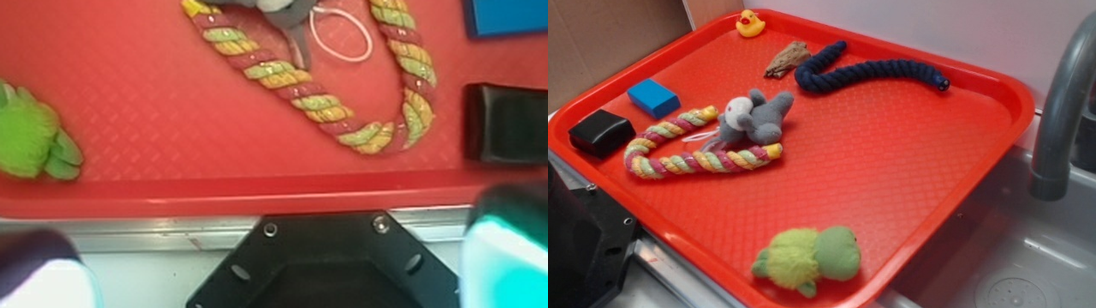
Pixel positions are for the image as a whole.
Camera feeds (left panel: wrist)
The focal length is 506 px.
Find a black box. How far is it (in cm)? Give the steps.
Pixel: (510, 125)
Edge pixels: (511, 87), (511, 163)
Size in pixels = 163 - 87 = 76 px
Actual size ≈ 4.5 cm
Depth = focal length × actual size / size in pixels = 506 × 4.5 / 76 = 30.0 cm
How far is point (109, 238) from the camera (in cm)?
30.6
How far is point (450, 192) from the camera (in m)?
0.29
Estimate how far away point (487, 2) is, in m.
0.31
